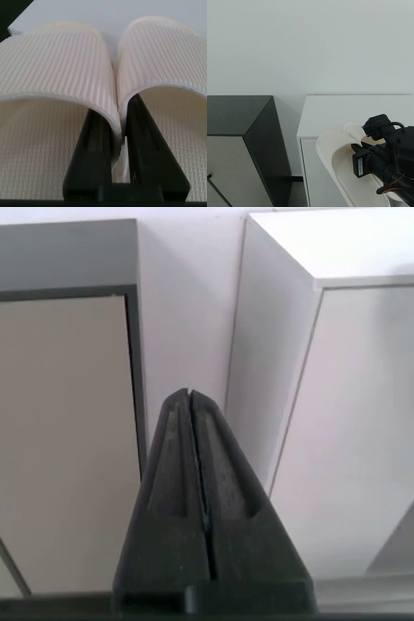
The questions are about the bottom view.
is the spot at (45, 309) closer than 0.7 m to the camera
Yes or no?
Yes.
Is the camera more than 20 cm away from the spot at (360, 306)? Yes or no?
Yes.
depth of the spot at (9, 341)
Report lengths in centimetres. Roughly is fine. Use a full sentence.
The spot at (9, 341) sits 36 cm from the camera.
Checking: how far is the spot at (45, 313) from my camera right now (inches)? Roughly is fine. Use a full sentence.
In this image, the depth of the spot at (45, 313) is roughly 14 in.
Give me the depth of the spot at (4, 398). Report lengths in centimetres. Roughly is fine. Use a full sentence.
From the viewpoint of this photo, the spot at (4, 398) is 40 cm away.
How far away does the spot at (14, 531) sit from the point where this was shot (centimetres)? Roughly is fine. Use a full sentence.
Along the camera's viewing axis, the spot at (14, 531) is 57 cm out.
